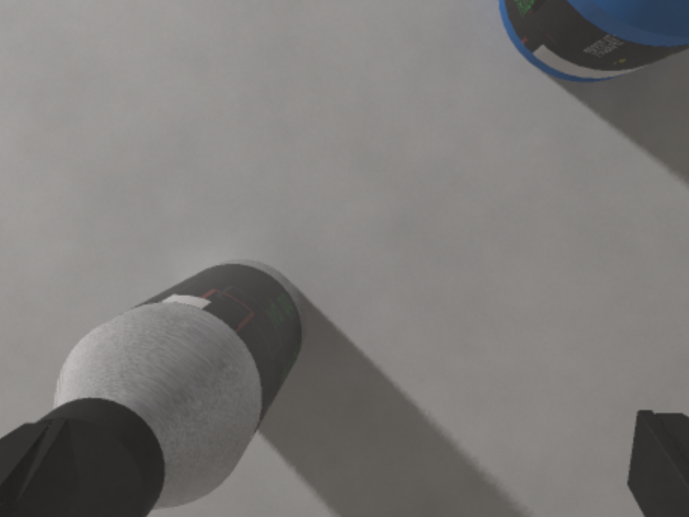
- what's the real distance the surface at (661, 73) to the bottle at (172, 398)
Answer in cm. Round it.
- 21 cm.
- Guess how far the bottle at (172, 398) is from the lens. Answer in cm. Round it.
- 17 cm.
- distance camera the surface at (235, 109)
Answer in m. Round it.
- 0.30 m.
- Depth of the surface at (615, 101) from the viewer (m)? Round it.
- 0.28 m.
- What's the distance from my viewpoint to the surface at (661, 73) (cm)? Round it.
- 28 cm.
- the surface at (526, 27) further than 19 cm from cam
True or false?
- True.
